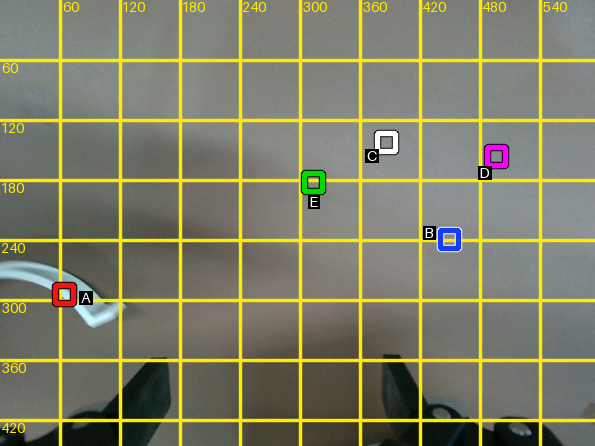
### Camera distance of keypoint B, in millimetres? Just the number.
377

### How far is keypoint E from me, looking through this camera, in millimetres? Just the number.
350

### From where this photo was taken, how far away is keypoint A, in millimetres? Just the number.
325

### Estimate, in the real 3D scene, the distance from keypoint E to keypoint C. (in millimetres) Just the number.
80

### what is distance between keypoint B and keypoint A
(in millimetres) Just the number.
378

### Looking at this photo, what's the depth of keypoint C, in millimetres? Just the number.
349

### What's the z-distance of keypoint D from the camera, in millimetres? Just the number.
363

